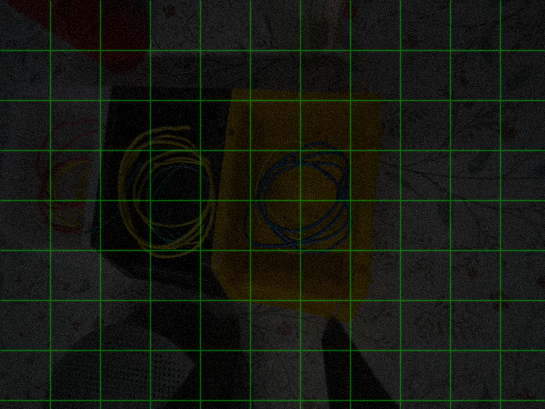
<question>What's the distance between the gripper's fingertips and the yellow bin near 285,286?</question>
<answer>around 4.8 inches</answer>
